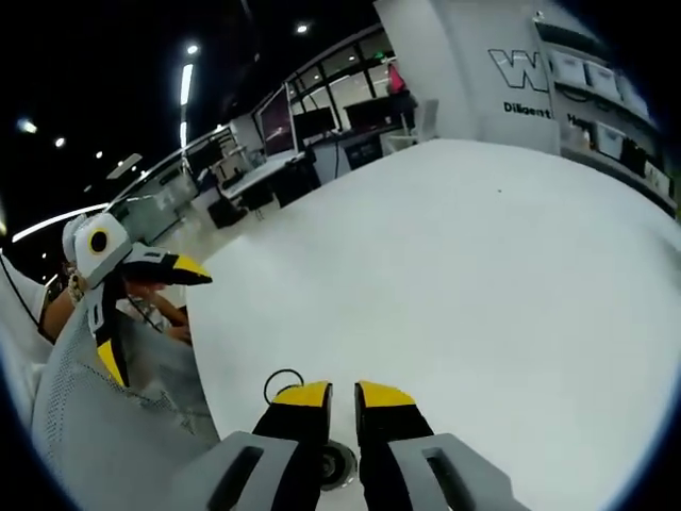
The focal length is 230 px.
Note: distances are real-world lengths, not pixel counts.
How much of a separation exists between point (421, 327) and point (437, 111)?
6.987ft

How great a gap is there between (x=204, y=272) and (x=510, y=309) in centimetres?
31.4

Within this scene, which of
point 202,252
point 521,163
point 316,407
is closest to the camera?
point 316,407

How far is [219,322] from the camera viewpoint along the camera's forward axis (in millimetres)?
294

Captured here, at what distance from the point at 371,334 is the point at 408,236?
0.565 feet

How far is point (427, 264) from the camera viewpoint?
0.883ft

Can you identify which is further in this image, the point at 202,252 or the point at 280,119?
the point at 202,252

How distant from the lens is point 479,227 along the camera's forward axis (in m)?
0.29

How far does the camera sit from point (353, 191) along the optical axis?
1.782ft

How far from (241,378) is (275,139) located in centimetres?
77.5

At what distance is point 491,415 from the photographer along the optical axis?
0.12m

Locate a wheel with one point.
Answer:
(337,464)

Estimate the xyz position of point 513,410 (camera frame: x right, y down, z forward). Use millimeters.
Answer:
(132, 110, 111)

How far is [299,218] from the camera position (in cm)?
50.3

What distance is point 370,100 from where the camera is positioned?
238.4cm

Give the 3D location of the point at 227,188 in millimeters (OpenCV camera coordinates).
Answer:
(-451, -311, 752)

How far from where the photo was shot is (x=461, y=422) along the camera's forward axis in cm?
12.4

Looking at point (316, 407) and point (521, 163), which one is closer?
point (316, 407)
